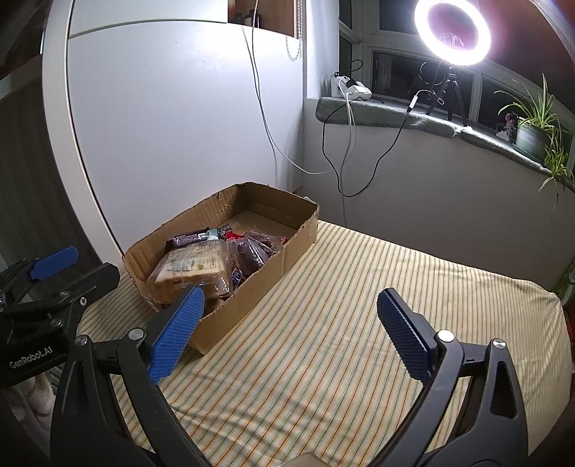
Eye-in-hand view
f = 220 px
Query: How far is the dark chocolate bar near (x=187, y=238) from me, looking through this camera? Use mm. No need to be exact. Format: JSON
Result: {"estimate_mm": 303}
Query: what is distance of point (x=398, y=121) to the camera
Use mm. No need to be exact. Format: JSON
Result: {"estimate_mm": 507}
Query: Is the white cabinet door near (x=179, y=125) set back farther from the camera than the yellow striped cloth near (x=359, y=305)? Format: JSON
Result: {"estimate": true}
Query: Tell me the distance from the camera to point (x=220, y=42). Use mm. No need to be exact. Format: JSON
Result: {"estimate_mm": 302}
